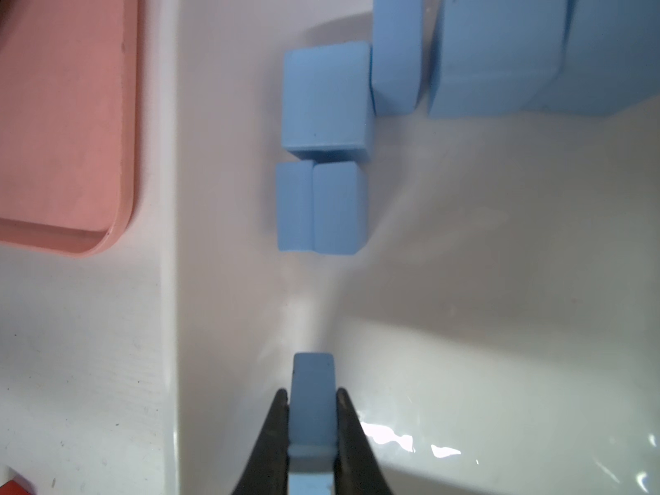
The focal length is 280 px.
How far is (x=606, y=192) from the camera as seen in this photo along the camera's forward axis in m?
0.102

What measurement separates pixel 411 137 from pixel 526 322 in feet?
0.263

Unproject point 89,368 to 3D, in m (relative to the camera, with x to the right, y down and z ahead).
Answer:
(-0.153, 0.072, 0.167)

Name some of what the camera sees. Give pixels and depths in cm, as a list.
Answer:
- thin blue bar (313, 373): 9.6 cm
- white tray (474, 278): 11.4 cm

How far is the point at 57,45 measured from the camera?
147mm

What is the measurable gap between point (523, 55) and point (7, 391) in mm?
342

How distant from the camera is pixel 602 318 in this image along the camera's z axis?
0.107m

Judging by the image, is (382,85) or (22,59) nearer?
(382,85)

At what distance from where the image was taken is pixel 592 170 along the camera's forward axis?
0.103 meters

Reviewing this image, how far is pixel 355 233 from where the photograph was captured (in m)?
0.093

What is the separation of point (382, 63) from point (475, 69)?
0.027 metres

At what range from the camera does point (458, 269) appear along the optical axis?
4.53 inches

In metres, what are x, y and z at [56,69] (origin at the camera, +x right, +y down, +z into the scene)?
(-0.159, -0.096, 0.149)

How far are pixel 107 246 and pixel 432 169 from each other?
0.169 metres

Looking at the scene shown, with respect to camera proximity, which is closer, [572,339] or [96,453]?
[572,339]

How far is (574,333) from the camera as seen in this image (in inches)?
4.30

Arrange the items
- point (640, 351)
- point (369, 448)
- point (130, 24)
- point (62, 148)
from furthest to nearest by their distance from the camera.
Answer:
point (62, 148)
point (130, 24)
point (640, 351)
point (369, 448)

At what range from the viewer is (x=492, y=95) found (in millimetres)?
90
